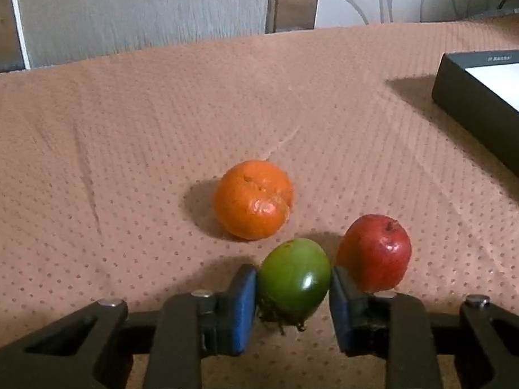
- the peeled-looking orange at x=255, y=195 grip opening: 3.7 cm
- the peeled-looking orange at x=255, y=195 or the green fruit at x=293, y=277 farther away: the peeled-looking orange
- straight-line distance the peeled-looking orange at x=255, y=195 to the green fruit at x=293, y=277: 5.6 cm
